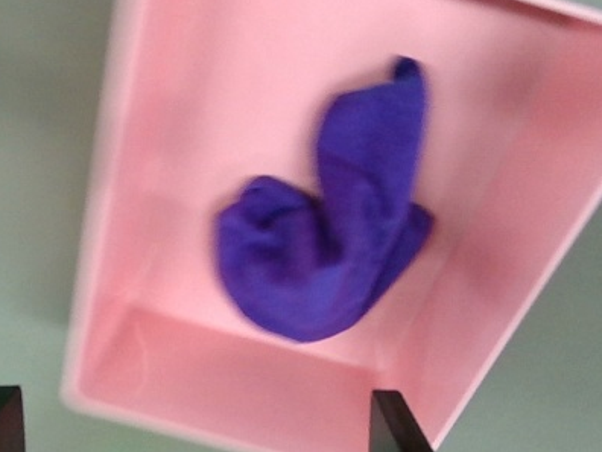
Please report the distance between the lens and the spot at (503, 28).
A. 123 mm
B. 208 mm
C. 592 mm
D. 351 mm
D
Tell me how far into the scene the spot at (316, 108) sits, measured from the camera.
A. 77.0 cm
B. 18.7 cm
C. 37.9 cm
C
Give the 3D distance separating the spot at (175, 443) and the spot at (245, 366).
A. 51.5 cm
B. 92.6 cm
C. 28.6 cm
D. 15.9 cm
D
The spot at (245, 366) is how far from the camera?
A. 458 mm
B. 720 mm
A
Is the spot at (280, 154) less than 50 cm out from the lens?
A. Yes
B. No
A
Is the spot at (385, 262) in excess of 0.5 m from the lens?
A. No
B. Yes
A
